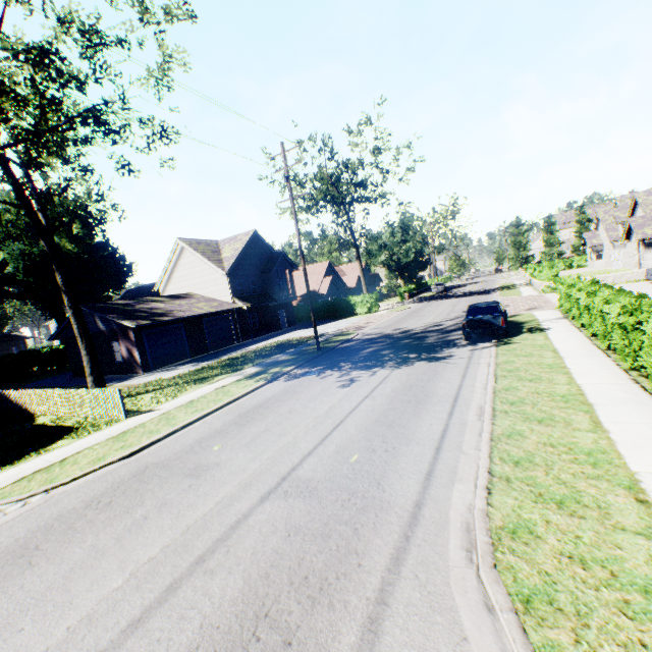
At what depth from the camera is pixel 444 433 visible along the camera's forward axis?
23.9 feet

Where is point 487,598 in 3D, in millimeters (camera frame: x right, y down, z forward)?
(1737, 2932, 3508)

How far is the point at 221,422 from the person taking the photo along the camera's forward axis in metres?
10.5

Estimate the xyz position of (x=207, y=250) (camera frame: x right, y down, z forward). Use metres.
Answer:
(-12.22, -7.81, 33.56)

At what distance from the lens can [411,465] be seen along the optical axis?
6285 mm

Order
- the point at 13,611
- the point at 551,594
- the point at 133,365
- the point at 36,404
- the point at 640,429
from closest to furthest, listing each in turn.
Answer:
the point at 551,594
the point at 13,611
the point at 640,429
the point at 36,404
the point at 133,365

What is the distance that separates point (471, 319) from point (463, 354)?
211 centimetres

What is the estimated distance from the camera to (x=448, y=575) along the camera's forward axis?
386 centimetres

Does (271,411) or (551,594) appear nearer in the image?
(551,594)

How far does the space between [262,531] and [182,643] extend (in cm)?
168

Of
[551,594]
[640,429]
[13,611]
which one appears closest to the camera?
[551,594]

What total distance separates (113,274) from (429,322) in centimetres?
5661

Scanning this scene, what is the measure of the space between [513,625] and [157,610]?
407cm

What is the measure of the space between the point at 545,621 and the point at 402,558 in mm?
1559

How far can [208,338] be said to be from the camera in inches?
1130

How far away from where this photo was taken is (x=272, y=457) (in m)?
7.50

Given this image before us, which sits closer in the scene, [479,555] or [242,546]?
[479,555]

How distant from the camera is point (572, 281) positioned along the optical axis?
17719 millimetres

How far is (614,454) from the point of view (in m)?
5.36

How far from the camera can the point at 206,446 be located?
8.80 meters

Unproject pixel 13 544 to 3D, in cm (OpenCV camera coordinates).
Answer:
(-568, 398, 593)

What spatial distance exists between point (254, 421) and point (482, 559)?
7.41m
